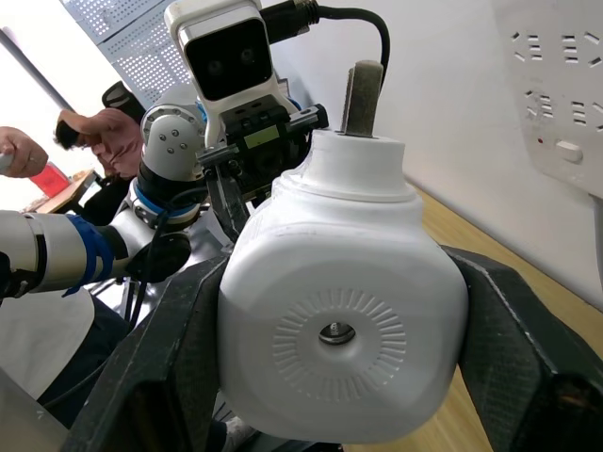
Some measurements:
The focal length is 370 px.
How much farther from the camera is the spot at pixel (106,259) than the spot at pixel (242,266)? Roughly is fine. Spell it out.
Twenty-six centimetres.

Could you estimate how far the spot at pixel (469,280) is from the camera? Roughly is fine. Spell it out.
Eight centimetres.

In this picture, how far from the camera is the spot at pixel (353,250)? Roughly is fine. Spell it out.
Seven centimetres.

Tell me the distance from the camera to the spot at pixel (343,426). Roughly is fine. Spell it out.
Nine centimetres.

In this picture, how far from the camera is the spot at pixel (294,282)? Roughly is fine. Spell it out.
Eight centimetres.

